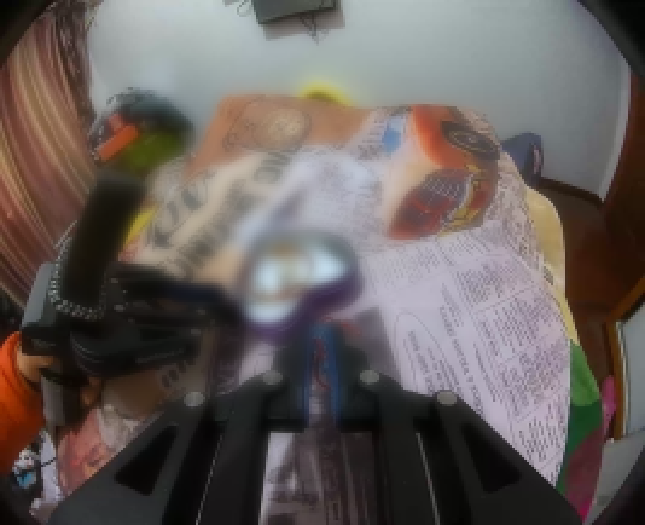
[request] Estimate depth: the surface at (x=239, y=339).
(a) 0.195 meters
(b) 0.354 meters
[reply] a
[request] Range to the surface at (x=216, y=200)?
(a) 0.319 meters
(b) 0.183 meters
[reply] a
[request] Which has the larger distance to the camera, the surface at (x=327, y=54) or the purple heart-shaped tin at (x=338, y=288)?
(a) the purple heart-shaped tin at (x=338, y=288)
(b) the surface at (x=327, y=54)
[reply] b
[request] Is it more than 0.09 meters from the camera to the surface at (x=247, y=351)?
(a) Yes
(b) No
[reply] a
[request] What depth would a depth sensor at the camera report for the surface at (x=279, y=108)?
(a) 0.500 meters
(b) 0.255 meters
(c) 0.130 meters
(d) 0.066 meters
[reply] a
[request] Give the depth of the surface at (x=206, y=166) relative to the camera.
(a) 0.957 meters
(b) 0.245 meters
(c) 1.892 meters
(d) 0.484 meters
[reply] d
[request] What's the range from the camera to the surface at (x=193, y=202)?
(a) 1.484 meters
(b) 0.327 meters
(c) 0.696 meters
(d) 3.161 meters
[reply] b
